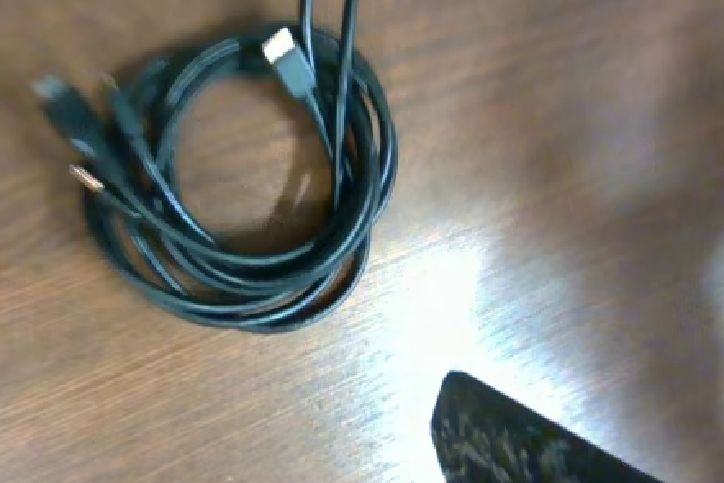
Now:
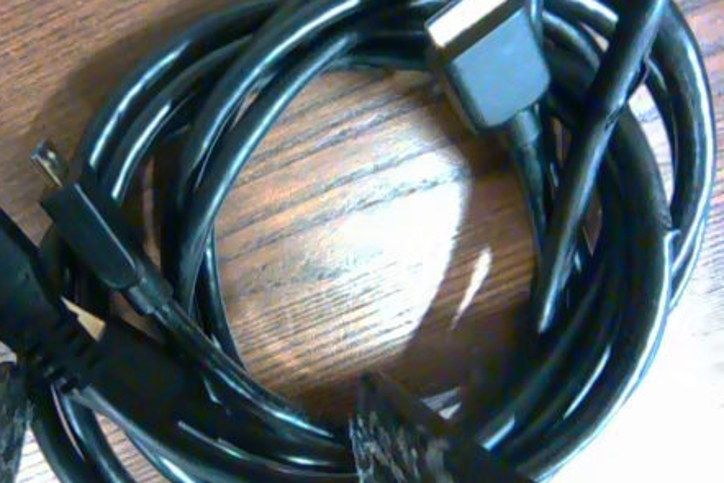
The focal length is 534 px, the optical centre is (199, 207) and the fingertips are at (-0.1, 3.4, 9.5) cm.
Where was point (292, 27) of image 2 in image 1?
[211, 52]
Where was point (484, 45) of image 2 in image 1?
[287, 61]
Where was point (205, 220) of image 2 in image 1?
[173, 127]
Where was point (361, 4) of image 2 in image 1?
[240, 46]
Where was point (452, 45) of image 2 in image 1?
[276, 61]
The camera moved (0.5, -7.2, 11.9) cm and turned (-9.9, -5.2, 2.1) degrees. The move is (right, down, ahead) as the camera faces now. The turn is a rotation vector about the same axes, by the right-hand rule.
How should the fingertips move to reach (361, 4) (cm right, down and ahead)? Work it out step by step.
Match in image 1: (240, 46)
Lens distortion: too large to triangulate
Estimated depth: about 9.4 cm
Right of the camera = (x - centre x) * depth / focal length = (361 - 199) * 9.4 / 534 = 2.9 cm
Down from the camera = (y - centre y) * depth / focal length = (4 - 207) * 9.4 / 534 = -3.6 cm
Offset = (right, down, depth) - fingertips = (2.9, -3.6, 9.4) - (-0.1, 3.4, 9.5) = (3.0, -7.0, -0.1) cm
Between the fingers? no
